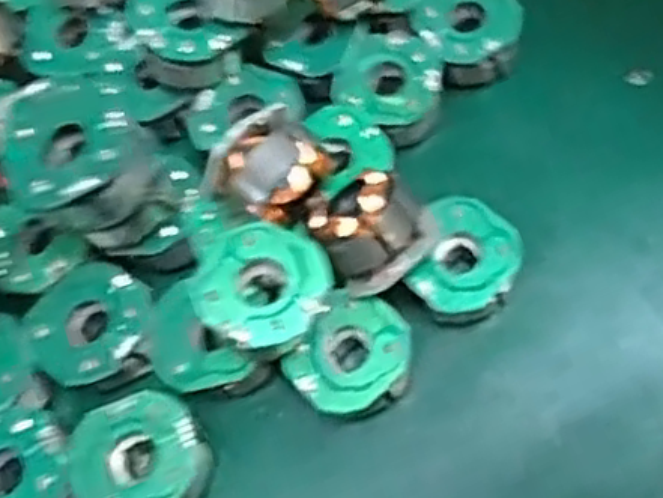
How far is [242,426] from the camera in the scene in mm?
276

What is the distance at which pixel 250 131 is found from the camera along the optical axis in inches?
9.84

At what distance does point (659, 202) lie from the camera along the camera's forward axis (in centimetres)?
27.6

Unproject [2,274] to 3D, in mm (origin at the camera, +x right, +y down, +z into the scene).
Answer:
(-90, 6, 283)

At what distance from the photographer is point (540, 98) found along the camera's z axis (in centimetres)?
29.2

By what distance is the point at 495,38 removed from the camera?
11.11 inches

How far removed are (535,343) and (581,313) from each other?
0.051 ft

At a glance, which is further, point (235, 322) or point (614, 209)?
point (614, 209)

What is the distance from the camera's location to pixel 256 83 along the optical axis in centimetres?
28.7

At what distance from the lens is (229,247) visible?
9.69 inches

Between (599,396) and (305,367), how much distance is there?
0.261 feet

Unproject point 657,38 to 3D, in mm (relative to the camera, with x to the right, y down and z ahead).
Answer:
(108, -69, 297)

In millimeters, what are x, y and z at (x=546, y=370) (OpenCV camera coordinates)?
(60, 34, 262)

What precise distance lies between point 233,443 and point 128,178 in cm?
7.9

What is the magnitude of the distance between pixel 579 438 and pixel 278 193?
104 mm

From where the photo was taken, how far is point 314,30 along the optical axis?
294 mm

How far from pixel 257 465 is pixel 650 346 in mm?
113

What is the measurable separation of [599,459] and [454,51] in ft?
0.409

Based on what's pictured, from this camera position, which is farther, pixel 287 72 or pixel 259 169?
pixel 287 72

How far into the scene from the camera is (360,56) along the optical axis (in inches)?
11.28
